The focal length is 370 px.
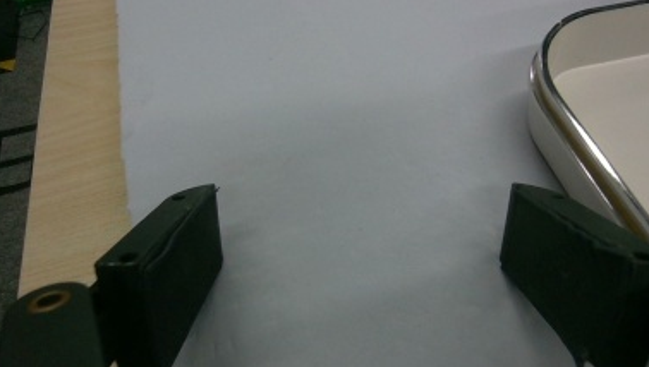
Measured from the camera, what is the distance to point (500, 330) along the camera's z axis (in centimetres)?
9.4

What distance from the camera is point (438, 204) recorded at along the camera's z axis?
111 mm

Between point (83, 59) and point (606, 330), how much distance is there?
0.206 metres

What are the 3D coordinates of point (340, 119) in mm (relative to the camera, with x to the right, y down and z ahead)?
(6, -22, 128)

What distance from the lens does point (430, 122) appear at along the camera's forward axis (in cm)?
12.6

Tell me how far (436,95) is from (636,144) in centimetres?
6.4

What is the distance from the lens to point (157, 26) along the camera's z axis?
15.4 cm

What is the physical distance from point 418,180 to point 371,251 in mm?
27

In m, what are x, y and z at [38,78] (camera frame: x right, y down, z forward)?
(-0.765, -0.283, 0.992)

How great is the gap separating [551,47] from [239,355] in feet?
0.410

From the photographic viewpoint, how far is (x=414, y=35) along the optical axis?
0.483 ft

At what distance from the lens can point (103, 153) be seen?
0.141m

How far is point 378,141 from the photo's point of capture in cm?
12.3

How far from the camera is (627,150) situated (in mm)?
115

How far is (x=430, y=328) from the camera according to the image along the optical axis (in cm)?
9.5

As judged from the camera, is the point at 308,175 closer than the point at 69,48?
Yes

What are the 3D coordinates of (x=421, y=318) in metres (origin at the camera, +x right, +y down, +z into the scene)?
(0.025, 0.035, 0.096)

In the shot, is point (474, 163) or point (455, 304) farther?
point (474, 163)

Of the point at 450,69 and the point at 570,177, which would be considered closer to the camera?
the point at 570,177

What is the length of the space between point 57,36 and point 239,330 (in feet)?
0.560

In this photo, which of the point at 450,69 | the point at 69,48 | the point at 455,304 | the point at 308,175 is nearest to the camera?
the point at 455,304

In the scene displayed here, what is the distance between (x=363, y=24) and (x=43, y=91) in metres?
0.139

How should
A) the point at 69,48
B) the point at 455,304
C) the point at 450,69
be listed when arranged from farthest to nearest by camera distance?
the point at 69,48
the point at 450,69
the point at 455,304
